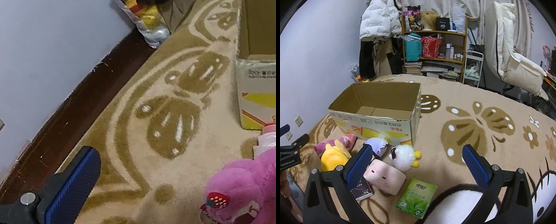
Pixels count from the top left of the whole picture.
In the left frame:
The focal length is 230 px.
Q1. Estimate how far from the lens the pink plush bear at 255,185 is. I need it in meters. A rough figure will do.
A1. 0.16 meters.

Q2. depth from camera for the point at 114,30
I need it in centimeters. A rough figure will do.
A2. 126 centimeters.

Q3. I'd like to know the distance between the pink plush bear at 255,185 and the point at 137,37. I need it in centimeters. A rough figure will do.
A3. 133 centimeters.

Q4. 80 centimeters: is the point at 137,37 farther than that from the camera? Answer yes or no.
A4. Yes.

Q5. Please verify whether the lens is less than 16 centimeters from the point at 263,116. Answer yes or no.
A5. No.

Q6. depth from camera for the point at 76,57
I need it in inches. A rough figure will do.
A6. 45 inches.

